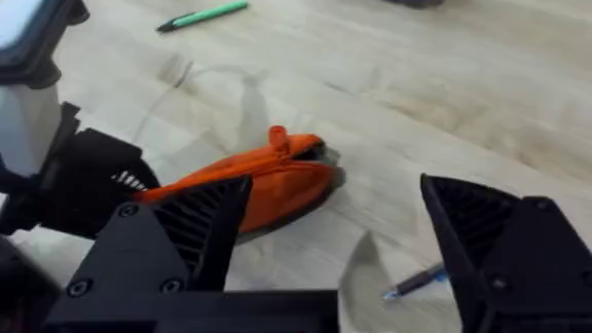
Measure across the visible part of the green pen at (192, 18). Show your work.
Physical span: about 14.3 cm
Endpoints: (156, 29), (247, 2)
Span in the image = sqrt((247 - 156)^2 + (29 - 2)^2) = 95 px
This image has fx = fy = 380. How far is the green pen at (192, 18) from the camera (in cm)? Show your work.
Distance = focal length * physical span / span in the image = 380 * 14.3 / 95 = 57.2 cm
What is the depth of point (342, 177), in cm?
42.3
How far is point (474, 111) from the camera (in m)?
0.41
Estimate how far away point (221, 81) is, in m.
0.51
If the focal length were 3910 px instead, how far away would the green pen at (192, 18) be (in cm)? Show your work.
Distance = focal length * physical span / span in the image = 3910 * 14.3 / 95 = 588.6 cm
